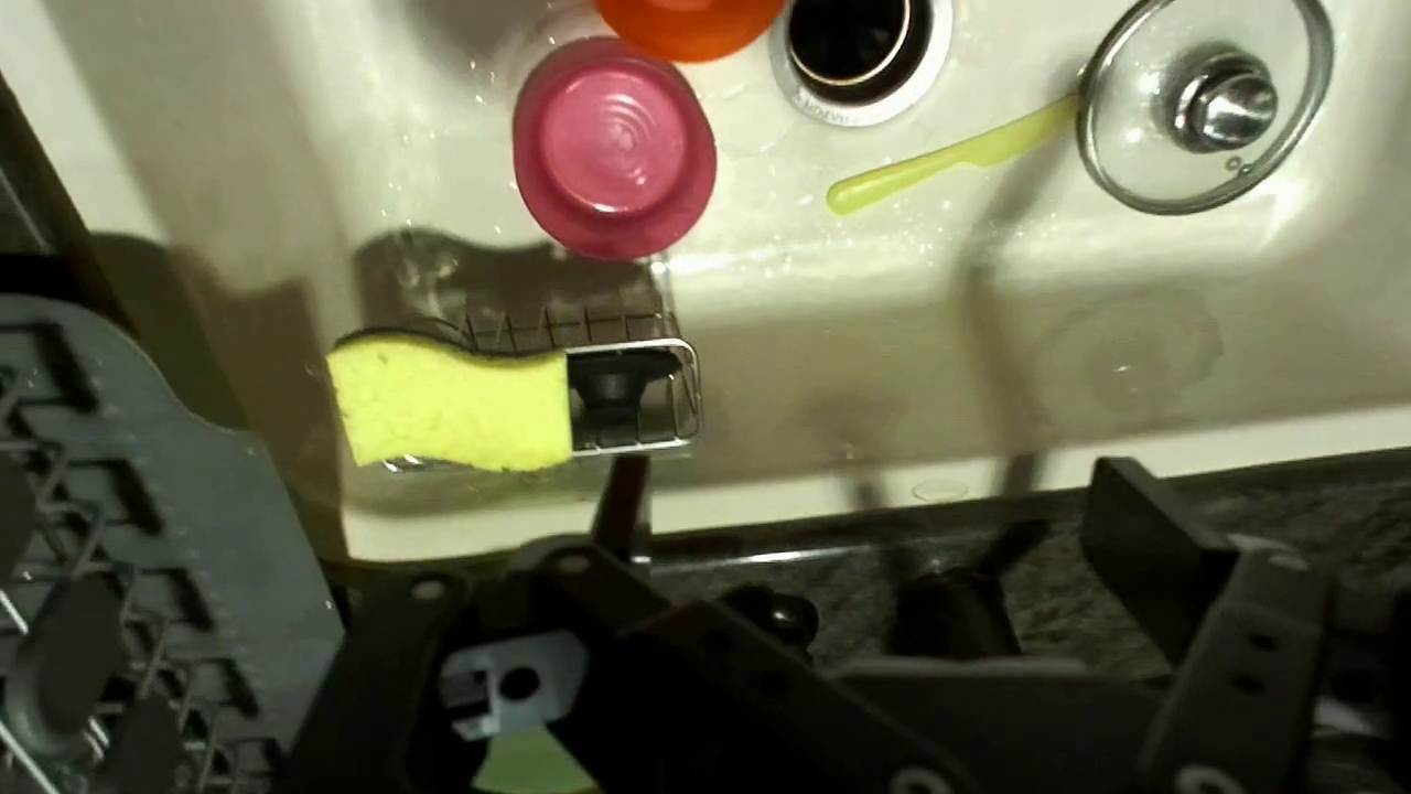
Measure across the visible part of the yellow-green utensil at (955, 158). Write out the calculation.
Real size ≈ 16.6 cm
Edges: (828, 207), (1075, 113)
Size in the image = √((1075 - 828)² + (207 - 113)²) = 264 px
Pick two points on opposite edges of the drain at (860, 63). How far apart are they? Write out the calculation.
Real size ≈ 10.4 cm
Edges: (773, 63), (943, 63)
Size in the image = 943 - 773 = 170 px
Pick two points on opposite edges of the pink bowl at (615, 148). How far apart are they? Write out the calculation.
Real size ≈ 11.7 cm
Edges: (514, 148), (715, 148)
Size in the image = 715 - 514 = 201 px
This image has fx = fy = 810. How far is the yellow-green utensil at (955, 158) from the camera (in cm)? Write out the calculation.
Depth = focal length × real size / size in the image = 810 × 16.6 / 264 = 50.9 cm
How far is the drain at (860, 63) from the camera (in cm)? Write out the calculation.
Depth = focal length × real size / size in the image = 810 × 10.4 / 170 = 49.6 cm
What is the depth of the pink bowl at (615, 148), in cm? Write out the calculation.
Depth = focal length × real size / size in the image = 810 × 11.7 / 201 = 47.1 cm
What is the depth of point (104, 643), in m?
0.288
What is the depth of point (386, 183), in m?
0.495
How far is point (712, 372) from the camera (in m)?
0.519
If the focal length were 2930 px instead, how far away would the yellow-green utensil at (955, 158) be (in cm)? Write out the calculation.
Depth = focal length × real size / size in the image = 2930 × 16.6 / 264 = 184.2 cm
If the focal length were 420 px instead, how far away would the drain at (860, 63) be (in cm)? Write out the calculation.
Depth = focal length × real size / size in the image = 420 × 10.4 / 170 = 25.7 cm
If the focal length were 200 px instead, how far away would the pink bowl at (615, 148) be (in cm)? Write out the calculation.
Depth = focal length × real size / size in the image = 200 × 11.7 / 201 = 11.6 cm
